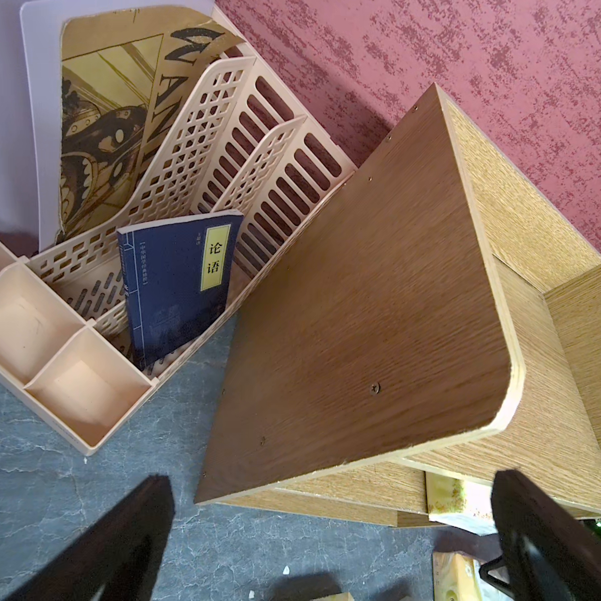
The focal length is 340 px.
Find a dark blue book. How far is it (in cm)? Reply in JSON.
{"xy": [175, 253], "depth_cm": 36.3}
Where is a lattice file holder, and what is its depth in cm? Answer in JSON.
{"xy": [34, 316], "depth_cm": 35.2}
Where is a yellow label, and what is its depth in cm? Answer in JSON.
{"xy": [215, 243], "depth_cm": 39.7}
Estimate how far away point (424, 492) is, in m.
0.38
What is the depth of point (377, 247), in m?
0.24
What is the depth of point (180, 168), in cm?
43.4
